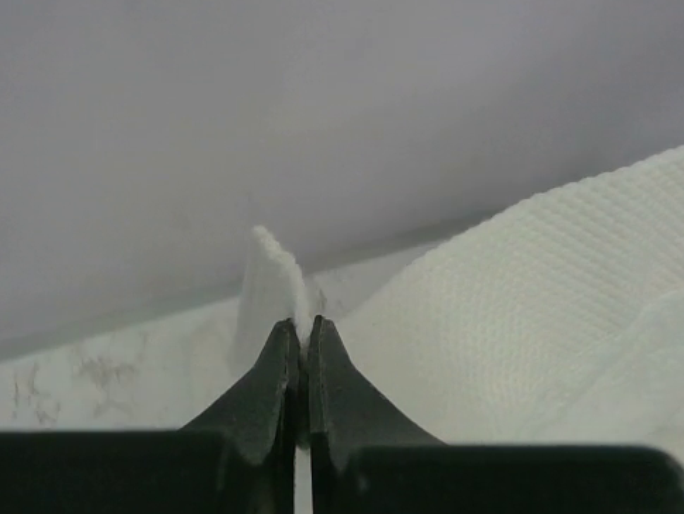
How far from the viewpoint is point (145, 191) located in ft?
1.053

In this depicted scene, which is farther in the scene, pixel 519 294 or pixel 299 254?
pixel 299 254

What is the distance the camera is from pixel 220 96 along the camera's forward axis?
11.38 inches

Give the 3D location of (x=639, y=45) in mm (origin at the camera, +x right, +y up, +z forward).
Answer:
(201, 143, 385)

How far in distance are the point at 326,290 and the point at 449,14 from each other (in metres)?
0.208

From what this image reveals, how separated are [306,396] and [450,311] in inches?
4.53

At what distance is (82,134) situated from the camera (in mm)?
275

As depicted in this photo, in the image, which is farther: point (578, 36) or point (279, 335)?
point (578, 36)

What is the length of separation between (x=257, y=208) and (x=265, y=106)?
83 mm

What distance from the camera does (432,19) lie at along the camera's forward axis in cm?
30.2

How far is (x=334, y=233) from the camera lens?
0.425 metres

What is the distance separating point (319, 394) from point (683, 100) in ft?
1.594

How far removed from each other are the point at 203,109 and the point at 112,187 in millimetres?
71

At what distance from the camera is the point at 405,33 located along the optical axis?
30.3 cm

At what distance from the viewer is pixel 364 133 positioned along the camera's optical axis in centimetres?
35.2

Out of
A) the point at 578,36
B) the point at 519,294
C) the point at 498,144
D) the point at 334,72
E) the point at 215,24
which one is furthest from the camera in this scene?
the point at 498,144

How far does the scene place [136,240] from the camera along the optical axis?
1.146ft

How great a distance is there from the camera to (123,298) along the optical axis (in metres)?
0.391

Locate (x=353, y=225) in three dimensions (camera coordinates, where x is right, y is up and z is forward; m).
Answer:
(0.008, 0.024, 0.426)

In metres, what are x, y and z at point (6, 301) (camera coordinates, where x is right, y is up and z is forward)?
(-0.220, -0.029, 0.348)

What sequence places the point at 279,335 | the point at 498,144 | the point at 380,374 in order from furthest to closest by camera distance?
1. the point at 498,144
2. the point at 380,374
3. the point at 279,335

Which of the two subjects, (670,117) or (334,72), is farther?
(670,117)

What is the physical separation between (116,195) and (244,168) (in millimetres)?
77
